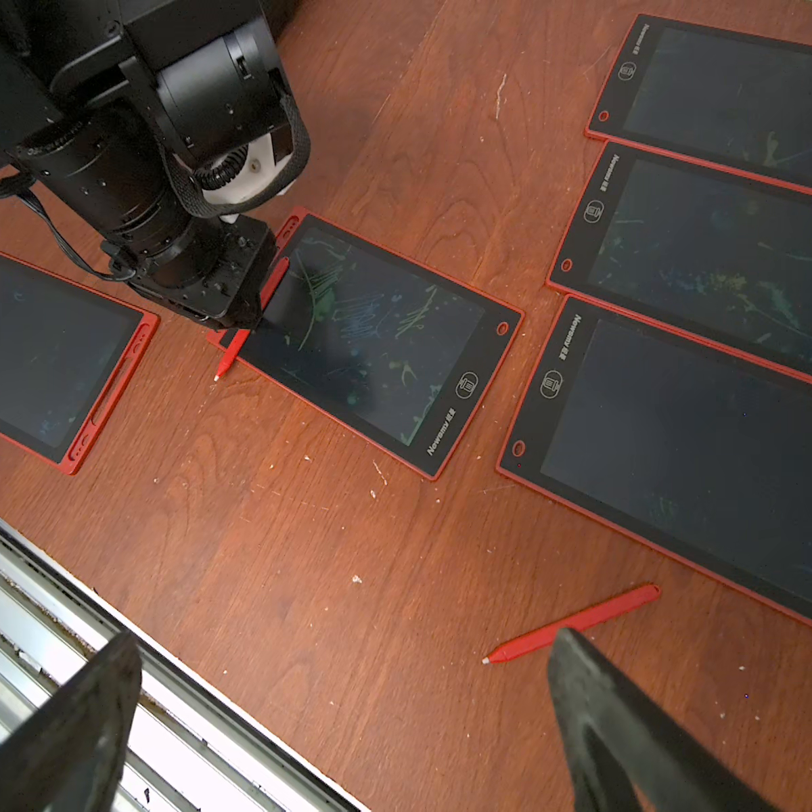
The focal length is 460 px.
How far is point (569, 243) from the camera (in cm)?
36.1
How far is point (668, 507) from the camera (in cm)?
29.8
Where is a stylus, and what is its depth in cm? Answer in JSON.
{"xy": [615, 607], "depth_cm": 28.3}
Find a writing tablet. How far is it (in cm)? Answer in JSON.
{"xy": [769, 268], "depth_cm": 33.7}
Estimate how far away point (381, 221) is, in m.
0.39
